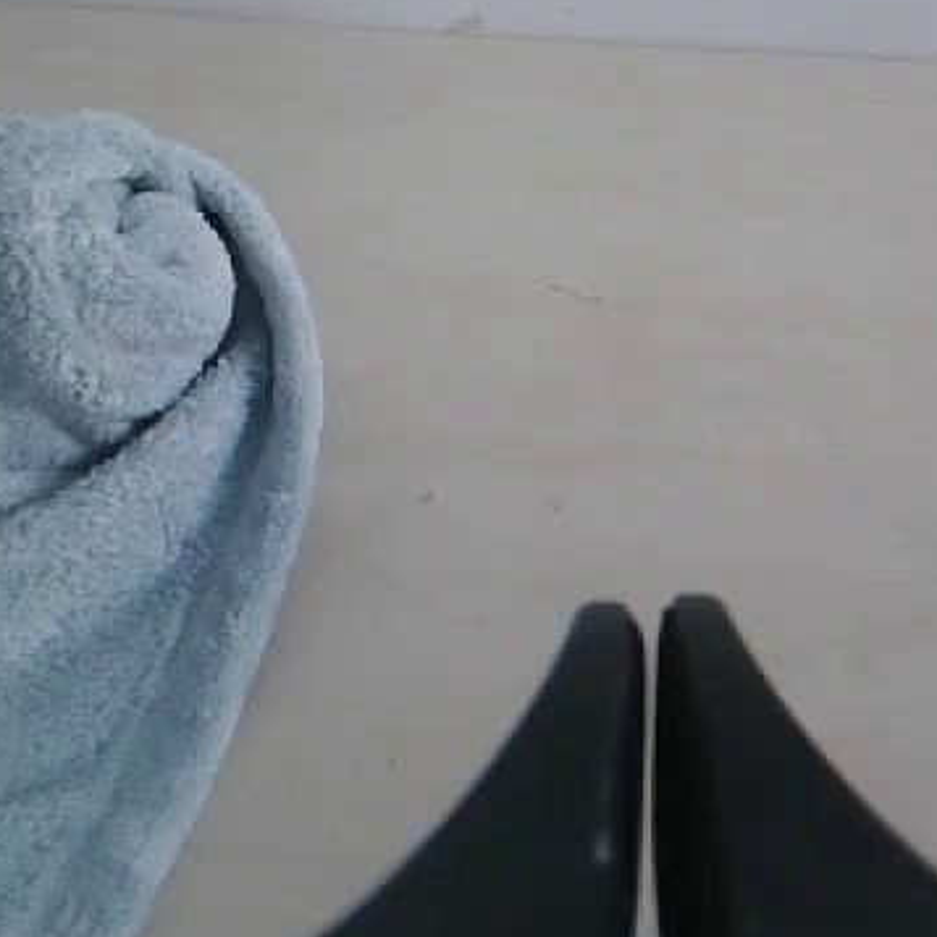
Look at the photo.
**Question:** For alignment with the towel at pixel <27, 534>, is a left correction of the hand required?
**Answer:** Yes.

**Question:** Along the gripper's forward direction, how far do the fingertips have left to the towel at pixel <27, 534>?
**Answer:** About 189 millimeters.

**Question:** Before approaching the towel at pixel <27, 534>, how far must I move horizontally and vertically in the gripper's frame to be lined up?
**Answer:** 154 millimeters left, 86 millimeters down.

